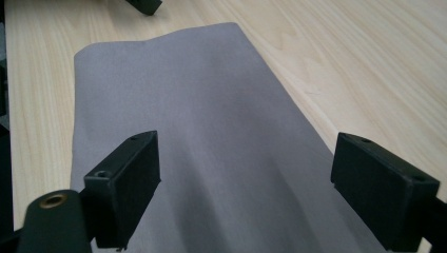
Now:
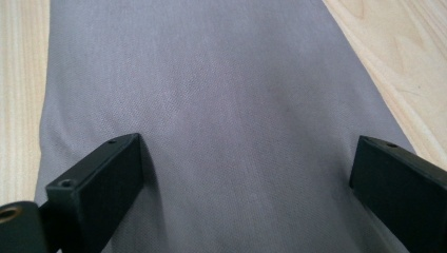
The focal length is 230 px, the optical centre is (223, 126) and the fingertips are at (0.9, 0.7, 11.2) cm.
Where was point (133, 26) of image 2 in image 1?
[130, 72]
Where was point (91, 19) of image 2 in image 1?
[103, 70]
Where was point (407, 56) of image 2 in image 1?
[311, 70]
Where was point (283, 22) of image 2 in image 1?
[223, 59]
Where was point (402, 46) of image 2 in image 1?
[308, 65]
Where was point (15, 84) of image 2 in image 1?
[52, 119]
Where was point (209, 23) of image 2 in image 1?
[176, 65]
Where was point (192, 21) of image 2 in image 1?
[166, 65]
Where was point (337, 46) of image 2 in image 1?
[260, 70]
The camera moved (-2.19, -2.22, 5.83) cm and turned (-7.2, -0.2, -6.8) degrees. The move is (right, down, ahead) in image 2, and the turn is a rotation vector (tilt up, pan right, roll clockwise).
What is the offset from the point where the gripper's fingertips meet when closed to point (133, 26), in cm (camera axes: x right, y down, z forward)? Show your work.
In image 1: (130, 72)
Lens distortion: small
With the camera's turn undone = (130, 72) rotated by (7.2, 0.2, 6.8) degrees = (136, 29)
Parallax in x = 136 - 133 = 3 px, too small to triangulate
Estimated depth: about 10.2 cm
Right of the camera = (x - centre x) * depth / focal length = (133 - 223) * 10.2 / 230 = -4.0 cm
Down from the camera = (y - centre y) * depth / focal length = (26 - 126) * 10.2 / 230 = -4.4 cm
From the fingertips = (right, down, depth) - fingertips = (-4.0, -4.4, 10.2) - (0.9, 0.7, 11.2) = (-4.9, -5.1, -1.0) cm
Would the fingertips close on that exact spot? no
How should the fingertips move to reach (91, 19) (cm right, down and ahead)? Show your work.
In image 1: (103, 70)
Lens distortion: small, but the parallax is too slight for a reliable depth
Estimated depth: about 11.8 cm
Right of the camera = (x - centre x) * depth / focal length = (91 - 223) * 11.8 / 230 = -6.8 cm
Down from the camera = (y - centre y) * depth / focal length = (19 - 126) * 11.8 / 230 = -5.5 cm
From the fingertips = (right, down, depth) - fingertips = (-6.8, -5.5, 11.8) - (0.9, 0.7, 11.2) = (-7.7, -6.2, 0.6) cm
Would the fingertips close on that exact spot? no
